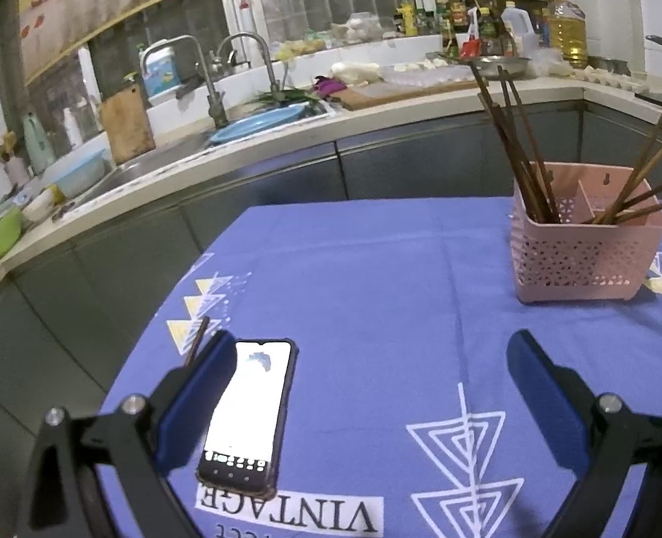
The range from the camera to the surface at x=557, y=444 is 0.065 m.
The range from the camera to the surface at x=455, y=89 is 0.686 m.
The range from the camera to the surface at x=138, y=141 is 0.996 m.
